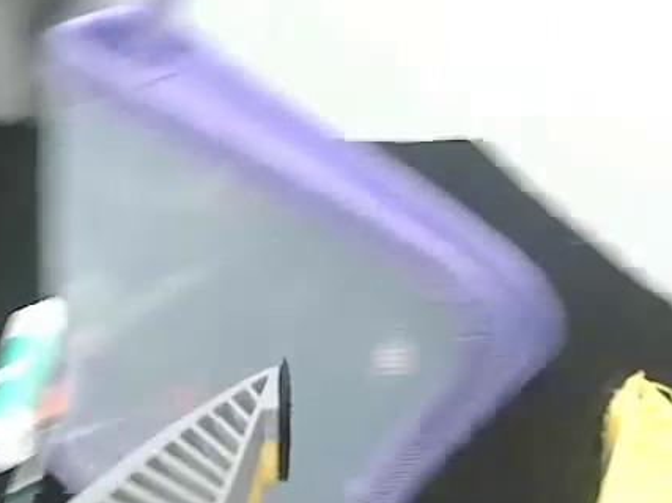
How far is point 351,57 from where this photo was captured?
90.6cm

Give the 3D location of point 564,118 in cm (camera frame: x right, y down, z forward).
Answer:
(23.3, -13.6, 72.8)

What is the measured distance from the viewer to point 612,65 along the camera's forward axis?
2.244 ft

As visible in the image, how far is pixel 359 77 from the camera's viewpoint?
902 millimetres

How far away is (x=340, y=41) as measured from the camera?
91.4 cm

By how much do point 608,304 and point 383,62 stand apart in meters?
0.414

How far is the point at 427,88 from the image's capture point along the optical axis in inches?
32.87

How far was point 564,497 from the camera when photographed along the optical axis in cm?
41.4

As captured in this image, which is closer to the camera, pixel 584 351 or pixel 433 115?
pixel 584 351

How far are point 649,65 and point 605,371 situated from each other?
0.993 ft

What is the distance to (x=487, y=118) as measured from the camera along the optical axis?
788 millimetres

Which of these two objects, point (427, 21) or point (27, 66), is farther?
point (427, 21)

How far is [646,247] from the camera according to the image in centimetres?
69.6

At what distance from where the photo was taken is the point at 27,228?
43.6 centimetres

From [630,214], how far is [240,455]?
0.672 metres

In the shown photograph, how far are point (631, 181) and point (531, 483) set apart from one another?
0.384 m

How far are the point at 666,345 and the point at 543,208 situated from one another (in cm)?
19.4

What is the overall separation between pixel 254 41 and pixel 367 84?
0.739 feet

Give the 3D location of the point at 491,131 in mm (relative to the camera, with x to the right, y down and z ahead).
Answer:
(172, -133, 785)

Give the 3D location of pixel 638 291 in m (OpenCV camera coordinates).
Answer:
(0.277, 0.036, 0.666)
